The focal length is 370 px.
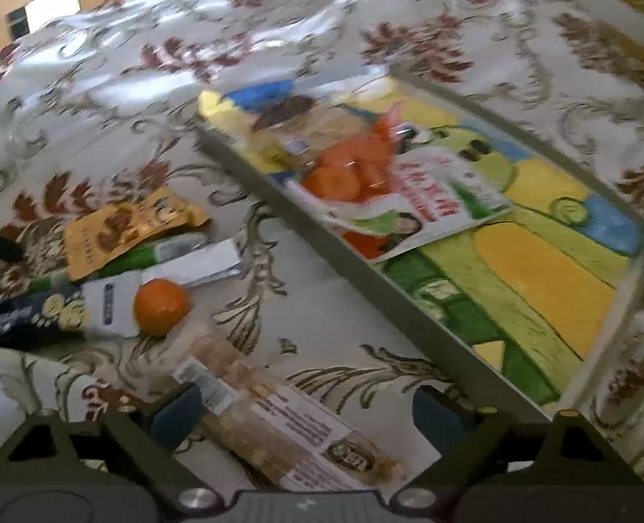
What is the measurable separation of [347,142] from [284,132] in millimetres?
55

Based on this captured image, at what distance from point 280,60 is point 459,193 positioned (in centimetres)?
29.9

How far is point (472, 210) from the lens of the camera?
0.262 metres

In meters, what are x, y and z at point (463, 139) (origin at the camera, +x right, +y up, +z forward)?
(0.140, 0.124, 0.341)

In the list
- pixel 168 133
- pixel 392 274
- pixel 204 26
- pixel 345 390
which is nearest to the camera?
pixel 345 390

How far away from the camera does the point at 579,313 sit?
0.671 ft

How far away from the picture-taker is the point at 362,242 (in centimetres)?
22.2

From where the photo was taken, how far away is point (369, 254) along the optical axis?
221 mm

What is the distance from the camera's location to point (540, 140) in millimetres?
304

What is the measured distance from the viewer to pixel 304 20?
0.454 m

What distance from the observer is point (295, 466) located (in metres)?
0.129

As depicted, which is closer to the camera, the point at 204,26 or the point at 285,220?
the point at 285,220

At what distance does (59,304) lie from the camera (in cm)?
18.9

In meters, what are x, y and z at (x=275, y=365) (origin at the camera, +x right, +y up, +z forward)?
(-0.023, -0.052, 0.181)

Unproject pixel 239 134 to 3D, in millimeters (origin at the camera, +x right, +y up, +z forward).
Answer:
(-62, 100, 274)

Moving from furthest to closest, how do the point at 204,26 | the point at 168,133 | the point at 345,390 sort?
the point at 204,26, the point at 168,133, the point at 345,390

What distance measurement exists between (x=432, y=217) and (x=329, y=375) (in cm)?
13.7

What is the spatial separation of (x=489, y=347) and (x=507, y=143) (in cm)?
23.8

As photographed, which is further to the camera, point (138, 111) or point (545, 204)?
point (138, 111)

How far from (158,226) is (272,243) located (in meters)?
0.078

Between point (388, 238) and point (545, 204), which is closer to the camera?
point (388, 238)

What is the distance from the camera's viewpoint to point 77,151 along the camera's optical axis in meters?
0.283

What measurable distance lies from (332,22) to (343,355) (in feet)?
1.589
